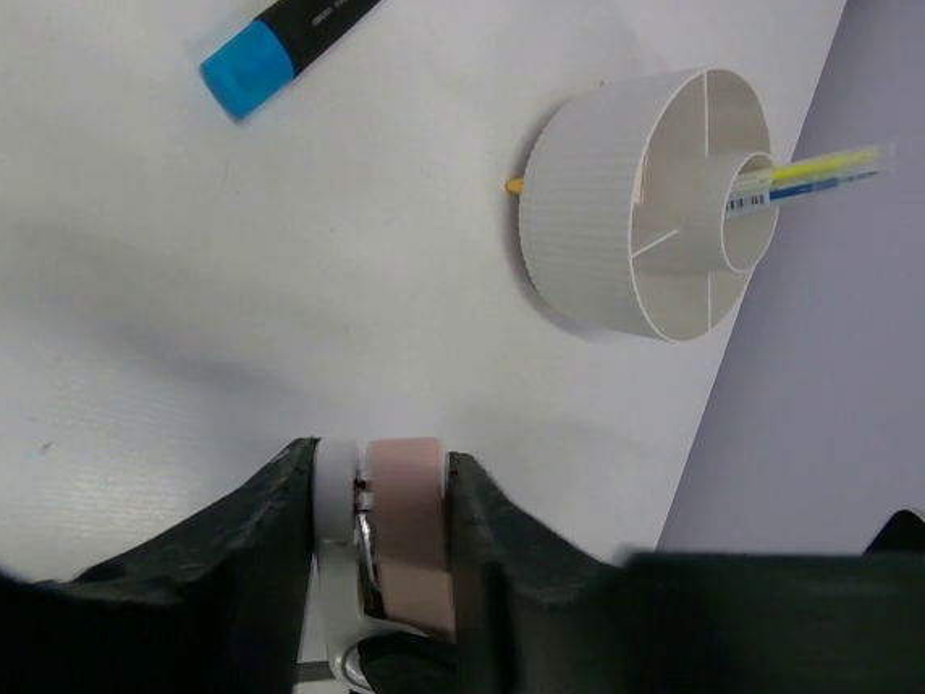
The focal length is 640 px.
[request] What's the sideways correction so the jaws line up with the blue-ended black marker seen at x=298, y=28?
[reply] Left 1.7 in.
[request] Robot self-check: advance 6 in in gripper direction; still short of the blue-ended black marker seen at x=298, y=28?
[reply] Yes.
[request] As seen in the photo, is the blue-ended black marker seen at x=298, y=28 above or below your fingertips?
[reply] Above.
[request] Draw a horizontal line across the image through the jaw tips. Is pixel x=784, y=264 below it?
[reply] No.
